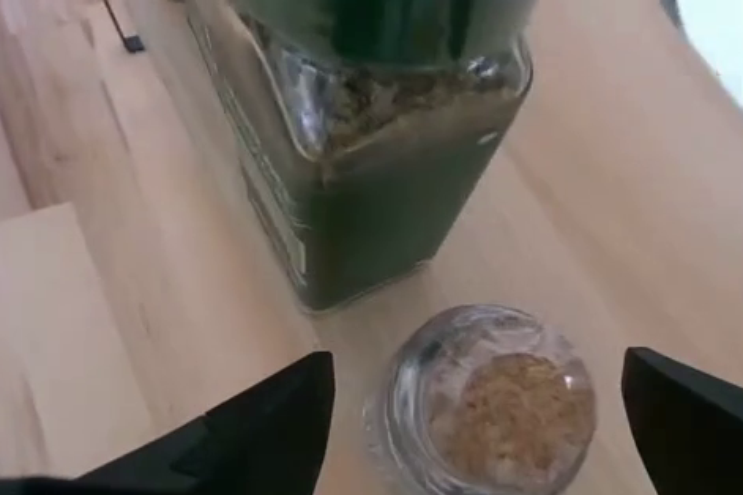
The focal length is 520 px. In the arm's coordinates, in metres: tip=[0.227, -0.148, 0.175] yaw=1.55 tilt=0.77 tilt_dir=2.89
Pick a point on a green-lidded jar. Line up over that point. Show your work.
Green-lidded jar: pixel (384, 126)
Spot straight below the gripper: (485, 373)
Error right in the picture: about -0.028 m
Error up in the picture: about 0.024 m
Picture right, in the arm's axes = (cos(yaw), sin(yaw)) = (cos(1.55), sin(1.55)) = (0.021, 1.000)
Picture up, in the arm's axes = (-sin(yaw), cos(yaw)) = (-1.000, 0.021)
Move = error right * picture right + error up * picture up = -0.028 * (0.021, 1.000) + 0.024 * (-1.000, 0.021) = (-0.025, -0.027) m
Target = tip + move = (0.227, -0.148) + (-0.025, -0.027) = (0.202, -0.175) m
Distance to move = sqrt((-0.025)^2 + (-0.027)^2) = 0.037 m
Lined up before the move (within 0.02 m)? 0.037 >= 0.02, so no
